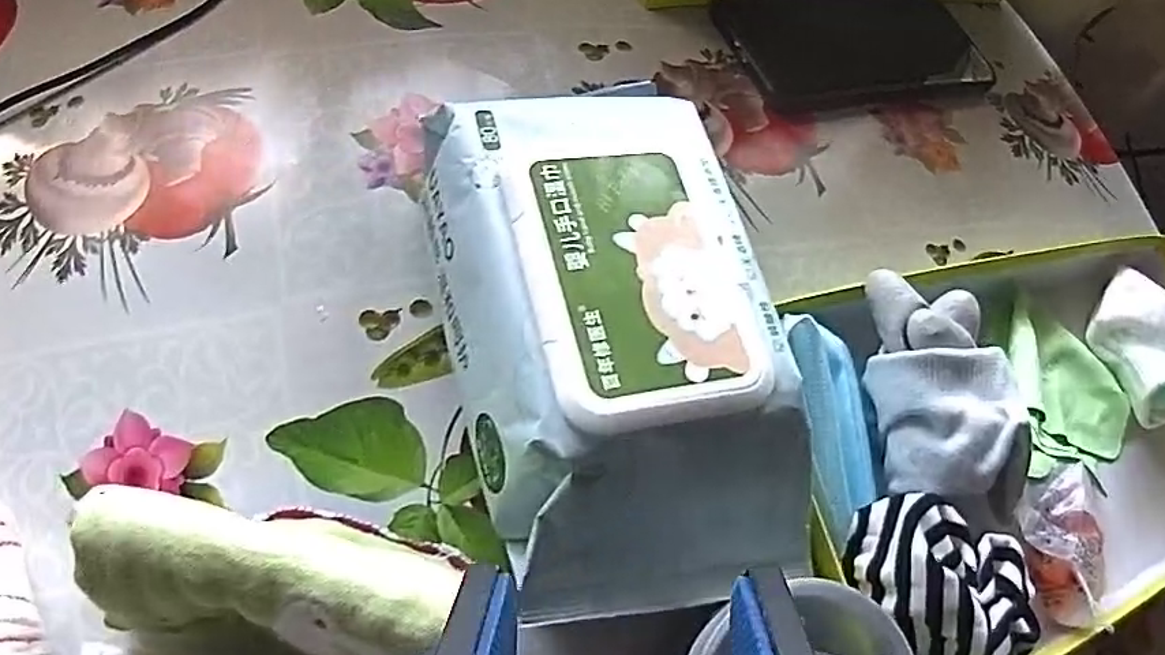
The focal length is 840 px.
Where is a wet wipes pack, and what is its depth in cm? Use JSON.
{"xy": [624, 370], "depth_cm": 22.6}
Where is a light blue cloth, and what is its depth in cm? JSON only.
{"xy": [843, 470], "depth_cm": 27.0}
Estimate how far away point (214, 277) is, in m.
0.28
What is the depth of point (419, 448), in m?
0.27
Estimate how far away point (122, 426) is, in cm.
24.7
